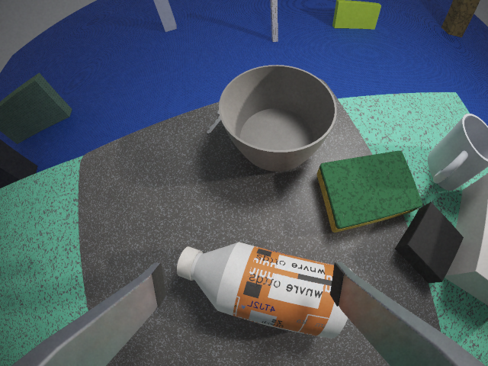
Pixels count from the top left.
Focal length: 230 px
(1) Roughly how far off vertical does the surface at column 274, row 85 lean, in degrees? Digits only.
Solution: 11
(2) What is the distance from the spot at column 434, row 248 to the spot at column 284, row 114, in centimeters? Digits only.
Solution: 24.6
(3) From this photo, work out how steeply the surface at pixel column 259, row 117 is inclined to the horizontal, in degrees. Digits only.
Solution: 1
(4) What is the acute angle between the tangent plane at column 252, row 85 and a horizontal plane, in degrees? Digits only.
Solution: 80
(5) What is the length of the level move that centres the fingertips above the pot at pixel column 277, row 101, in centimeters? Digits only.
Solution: 17.1
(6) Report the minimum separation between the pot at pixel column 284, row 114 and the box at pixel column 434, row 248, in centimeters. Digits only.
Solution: 13.8
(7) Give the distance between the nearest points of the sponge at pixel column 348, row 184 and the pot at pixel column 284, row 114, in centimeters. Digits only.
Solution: 1.4
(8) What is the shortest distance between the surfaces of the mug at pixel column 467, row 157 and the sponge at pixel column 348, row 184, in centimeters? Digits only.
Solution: 2.7
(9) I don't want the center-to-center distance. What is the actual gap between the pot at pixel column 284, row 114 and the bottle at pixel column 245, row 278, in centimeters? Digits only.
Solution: 8.2
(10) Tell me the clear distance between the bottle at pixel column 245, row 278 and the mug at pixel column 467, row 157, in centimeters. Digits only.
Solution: 15.2
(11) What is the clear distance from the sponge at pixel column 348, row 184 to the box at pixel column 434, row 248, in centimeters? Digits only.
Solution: 0.6
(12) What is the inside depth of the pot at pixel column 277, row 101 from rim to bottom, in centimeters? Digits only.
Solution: 6.3
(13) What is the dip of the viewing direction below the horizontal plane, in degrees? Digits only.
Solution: 66
